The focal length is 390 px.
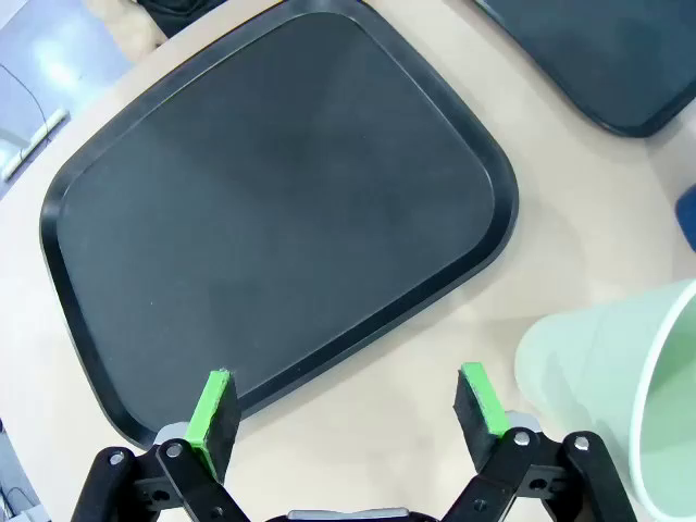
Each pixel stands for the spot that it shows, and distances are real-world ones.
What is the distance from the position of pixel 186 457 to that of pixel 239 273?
183mm

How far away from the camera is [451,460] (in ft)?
0.761

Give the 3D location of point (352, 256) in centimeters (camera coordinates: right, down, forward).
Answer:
(0.3, -0.7, 25.4)

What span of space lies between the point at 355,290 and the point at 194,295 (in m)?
0.113

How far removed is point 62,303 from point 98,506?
0.269m

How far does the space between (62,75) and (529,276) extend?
212.4 centimetres

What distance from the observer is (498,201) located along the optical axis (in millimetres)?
245

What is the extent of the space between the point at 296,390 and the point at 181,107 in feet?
0.782

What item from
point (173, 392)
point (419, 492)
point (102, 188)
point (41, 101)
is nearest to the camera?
point (419, 492)

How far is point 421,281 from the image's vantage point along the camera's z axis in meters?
0.247

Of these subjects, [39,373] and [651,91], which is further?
[39,373]

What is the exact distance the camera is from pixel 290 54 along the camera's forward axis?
279mm

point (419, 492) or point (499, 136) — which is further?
point (499, 136)

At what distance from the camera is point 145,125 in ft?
0.941

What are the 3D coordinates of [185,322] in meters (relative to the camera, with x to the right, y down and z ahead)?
(-0.114, 0.039, 0.261)

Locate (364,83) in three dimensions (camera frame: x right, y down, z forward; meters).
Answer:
(0.013, -0.136, 0.269)

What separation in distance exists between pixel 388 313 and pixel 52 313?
291 millimetres

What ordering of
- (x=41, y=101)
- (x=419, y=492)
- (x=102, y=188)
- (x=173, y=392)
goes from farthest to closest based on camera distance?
(x=41, y=101) > (x=102, y=188) > (x=173, y=392) > (x=419, y=492)

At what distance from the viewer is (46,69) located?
4.671ft

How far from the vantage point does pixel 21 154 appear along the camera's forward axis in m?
1.334

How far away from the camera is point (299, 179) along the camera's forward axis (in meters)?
0.264

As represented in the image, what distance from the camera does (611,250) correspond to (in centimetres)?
23.7

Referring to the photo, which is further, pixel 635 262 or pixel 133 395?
pixel 133 395
